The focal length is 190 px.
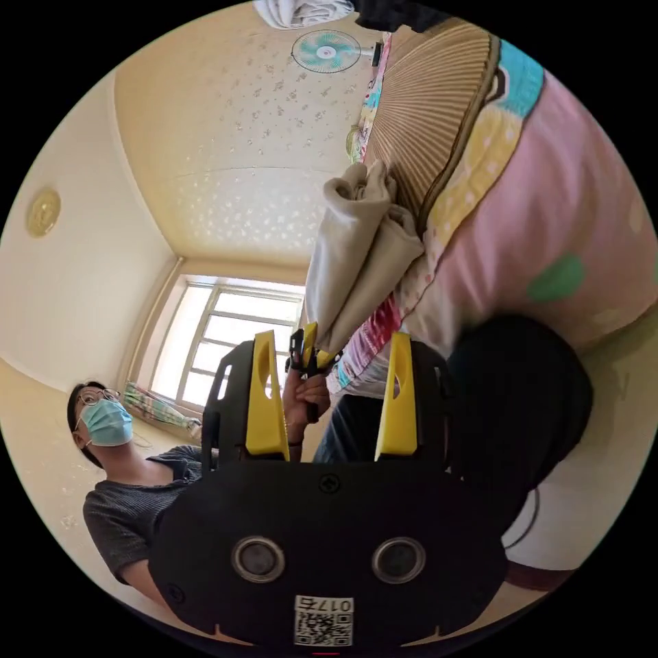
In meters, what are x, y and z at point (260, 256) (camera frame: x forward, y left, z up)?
(2.627, 1.004, 1.198)

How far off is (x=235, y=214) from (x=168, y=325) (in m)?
1.99

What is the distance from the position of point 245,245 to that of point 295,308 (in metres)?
1.21

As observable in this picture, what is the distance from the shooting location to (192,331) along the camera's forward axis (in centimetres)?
249.0

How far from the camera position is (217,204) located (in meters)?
1.77

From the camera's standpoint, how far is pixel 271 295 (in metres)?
2.82

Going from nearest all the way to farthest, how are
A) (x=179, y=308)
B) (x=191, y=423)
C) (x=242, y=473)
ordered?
1. (x=242, y=473)
2. (x=191, y=423)
3. (x=179, y=308)

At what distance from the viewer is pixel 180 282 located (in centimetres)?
257.2

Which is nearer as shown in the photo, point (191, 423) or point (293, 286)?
point (191, 423)

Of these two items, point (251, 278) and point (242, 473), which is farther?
point (251, 278)

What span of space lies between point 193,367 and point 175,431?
3.037 ft

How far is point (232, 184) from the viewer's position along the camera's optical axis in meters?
1.54

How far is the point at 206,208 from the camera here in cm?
180.5

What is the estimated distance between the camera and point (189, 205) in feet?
5.61

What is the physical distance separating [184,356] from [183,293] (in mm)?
1144

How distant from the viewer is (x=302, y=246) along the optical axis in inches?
94.92

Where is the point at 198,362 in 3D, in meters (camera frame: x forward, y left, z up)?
(2.330, 1.822, -0.354)

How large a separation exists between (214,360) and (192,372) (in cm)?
36.5

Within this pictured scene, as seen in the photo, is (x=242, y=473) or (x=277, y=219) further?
(x=277, y=219)

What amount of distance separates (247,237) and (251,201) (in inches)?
23.20

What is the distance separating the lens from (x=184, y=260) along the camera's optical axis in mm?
2595

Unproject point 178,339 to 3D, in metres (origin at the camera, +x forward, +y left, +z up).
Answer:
(2.413, 2.283, -0.040)

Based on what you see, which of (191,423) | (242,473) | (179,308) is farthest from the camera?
(179,308)
